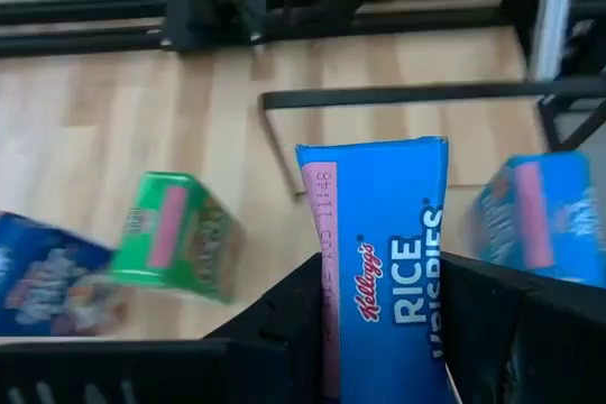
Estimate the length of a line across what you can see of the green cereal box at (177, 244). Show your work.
Actual span ≈ 7.5 cm
Edges: (168, 288), (191, 177)
Span in the image = √((191 - 168)² + (288 - 177)²) = 113 px
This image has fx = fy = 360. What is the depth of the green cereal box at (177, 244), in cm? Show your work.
Depth = focal length · actual span / span in the image = 360 · 7.5 / 113 = 23.9 cm
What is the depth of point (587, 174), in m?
0.187
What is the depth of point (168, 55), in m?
0.453
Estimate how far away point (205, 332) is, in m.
0.330
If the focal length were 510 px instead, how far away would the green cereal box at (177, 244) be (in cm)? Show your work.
Depth = focal length · actual span / span in the image = 510 · 7.5 / 113 = 33.8 cm
